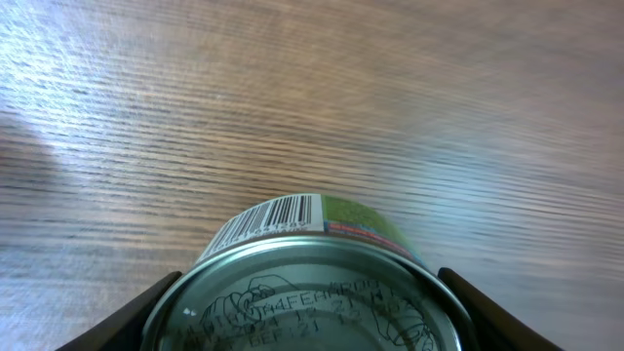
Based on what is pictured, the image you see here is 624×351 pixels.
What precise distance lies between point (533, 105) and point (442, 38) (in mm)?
60

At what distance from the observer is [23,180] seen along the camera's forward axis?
116 millimetres

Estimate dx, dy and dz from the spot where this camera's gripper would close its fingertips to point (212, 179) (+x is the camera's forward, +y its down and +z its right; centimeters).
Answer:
(3.4, -3.2, -4.0)

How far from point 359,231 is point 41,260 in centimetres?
12.7

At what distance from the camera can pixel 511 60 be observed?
150 millimetres

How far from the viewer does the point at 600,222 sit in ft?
0.572

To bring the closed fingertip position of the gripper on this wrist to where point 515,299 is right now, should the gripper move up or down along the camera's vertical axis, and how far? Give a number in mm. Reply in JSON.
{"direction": "down", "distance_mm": 33}

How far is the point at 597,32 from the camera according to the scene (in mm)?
158

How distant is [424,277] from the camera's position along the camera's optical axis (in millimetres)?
67

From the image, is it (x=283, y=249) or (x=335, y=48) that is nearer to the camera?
(x=283, y=249)

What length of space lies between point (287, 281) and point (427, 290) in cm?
3.0

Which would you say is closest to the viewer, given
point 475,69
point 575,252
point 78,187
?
point 78,187

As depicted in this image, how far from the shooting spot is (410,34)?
13.8 centimetres

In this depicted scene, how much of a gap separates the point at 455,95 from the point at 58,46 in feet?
0.530

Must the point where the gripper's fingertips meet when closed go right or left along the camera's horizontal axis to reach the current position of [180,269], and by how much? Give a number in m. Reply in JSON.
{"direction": "left", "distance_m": 0.054}

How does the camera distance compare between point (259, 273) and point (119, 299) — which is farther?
point (119, 299)

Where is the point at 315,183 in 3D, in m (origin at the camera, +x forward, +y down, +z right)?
(0.138, 0.003, 0.001)

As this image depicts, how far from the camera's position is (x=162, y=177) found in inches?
4.95

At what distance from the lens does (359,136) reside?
13.9 cm

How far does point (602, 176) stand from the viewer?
171 mm

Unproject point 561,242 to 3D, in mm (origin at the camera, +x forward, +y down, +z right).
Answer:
(171, 36, 136)

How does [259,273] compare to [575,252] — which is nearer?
[259,273]

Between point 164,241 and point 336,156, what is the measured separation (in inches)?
3.15

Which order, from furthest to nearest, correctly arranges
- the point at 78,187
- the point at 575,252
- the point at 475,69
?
the point at 575,252
the point at 475,69
the point at 78,187

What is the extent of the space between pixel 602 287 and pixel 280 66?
0.217m

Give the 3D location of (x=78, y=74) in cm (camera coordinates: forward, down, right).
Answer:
(11.5, -3.7, -8.6)

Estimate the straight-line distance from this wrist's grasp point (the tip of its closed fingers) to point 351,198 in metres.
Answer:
0.056
